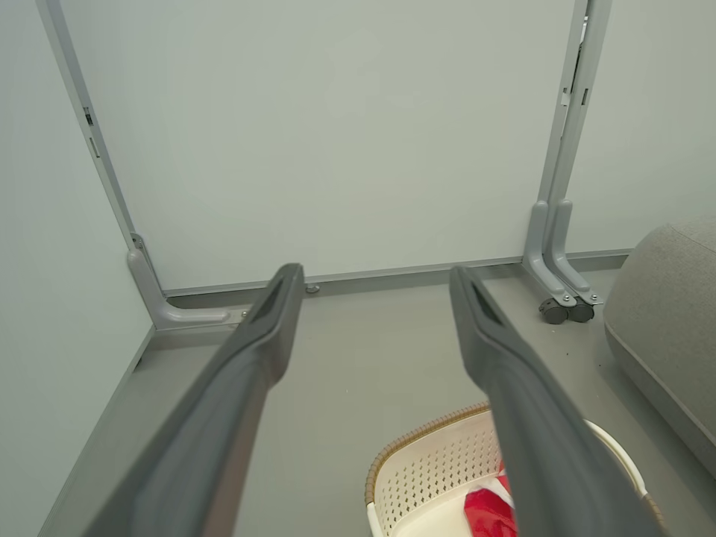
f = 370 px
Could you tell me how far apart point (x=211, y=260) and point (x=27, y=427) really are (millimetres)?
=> about 480 mm
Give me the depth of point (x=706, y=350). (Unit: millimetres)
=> about 475 mm
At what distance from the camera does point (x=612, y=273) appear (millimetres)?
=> about 999 mm
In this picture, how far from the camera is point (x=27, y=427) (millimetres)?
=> about 444 mm
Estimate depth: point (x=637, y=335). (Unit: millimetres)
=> about 596 mm
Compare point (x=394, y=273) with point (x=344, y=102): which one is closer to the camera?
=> point (x=344, y=102)
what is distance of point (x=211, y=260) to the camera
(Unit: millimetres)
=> about 868 mm
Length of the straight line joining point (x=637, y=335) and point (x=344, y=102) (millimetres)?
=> about 680 mm
